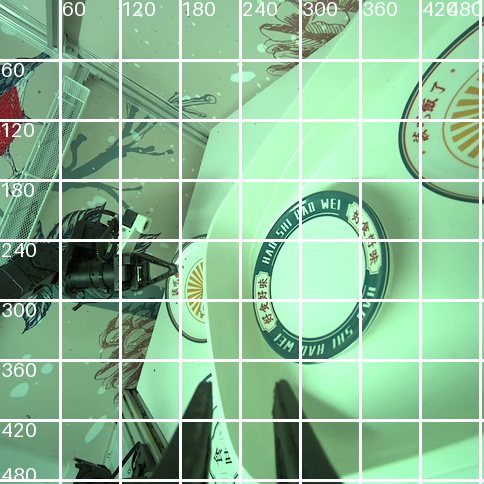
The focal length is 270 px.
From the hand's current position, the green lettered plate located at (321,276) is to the right.
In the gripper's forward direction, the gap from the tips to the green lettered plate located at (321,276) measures 19.0 cm.
